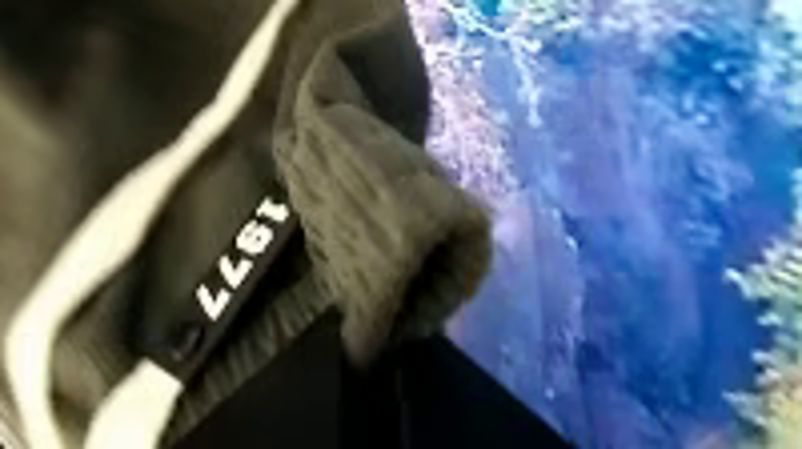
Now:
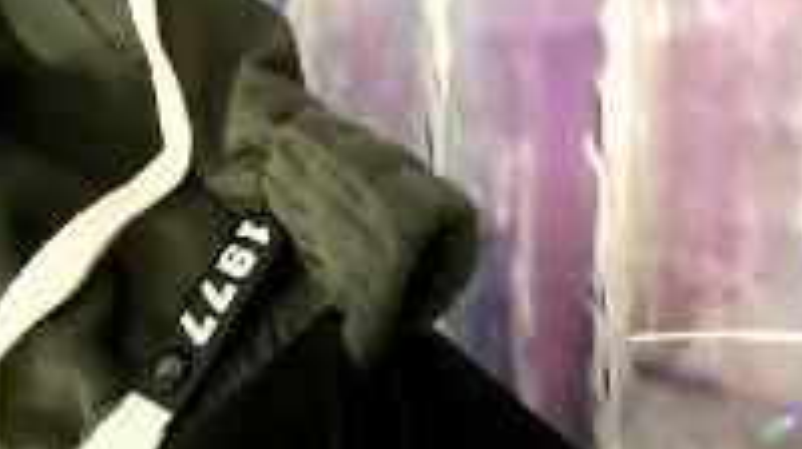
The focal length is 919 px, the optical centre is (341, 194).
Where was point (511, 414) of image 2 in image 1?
on the gripper
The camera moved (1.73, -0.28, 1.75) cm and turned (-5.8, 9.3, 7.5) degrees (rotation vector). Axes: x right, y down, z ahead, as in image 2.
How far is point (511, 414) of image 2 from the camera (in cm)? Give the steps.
In image 1: it moves with the camera, so can't triangulate
Estimated depth ≈ 11.8 cm
